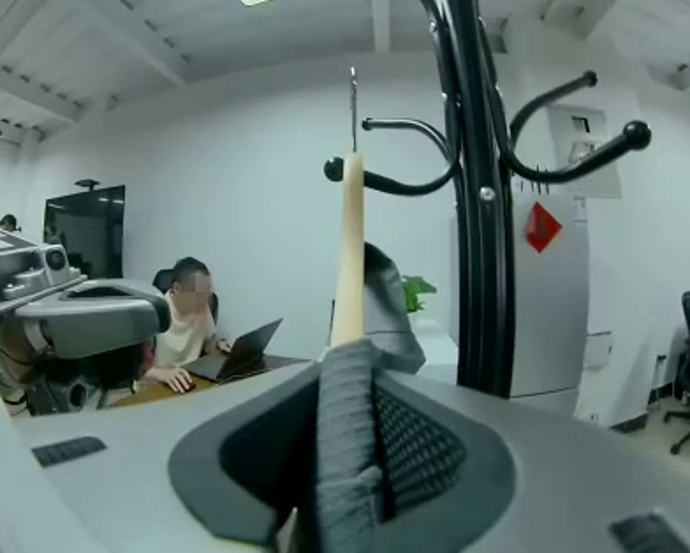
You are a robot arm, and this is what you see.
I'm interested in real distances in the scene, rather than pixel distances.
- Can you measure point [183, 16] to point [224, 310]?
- ~2108 mm
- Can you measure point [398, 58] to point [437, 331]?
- ~1741 mm
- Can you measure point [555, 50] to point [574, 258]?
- ~1446 mm
